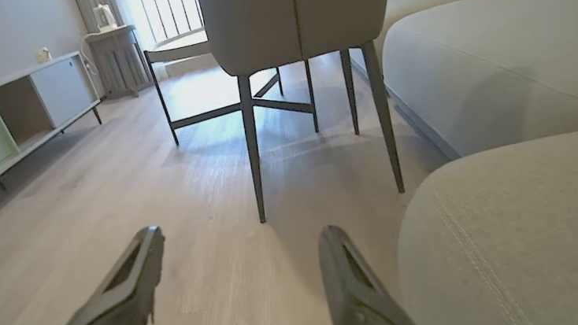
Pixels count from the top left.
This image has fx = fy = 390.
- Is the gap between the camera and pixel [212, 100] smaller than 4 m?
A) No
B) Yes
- B
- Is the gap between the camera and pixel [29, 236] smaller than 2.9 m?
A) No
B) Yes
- B
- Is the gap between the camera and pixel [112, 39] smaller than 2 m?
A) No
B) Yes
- A
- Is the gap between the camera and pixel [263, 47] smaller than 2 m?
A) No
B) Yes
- B
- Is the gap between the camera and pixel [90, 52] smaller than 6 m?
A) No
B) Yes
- B
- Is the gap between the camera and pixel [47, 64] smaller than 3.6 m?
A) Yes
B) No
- A
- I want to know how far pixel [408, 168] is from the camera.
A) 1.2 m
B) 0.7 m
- A
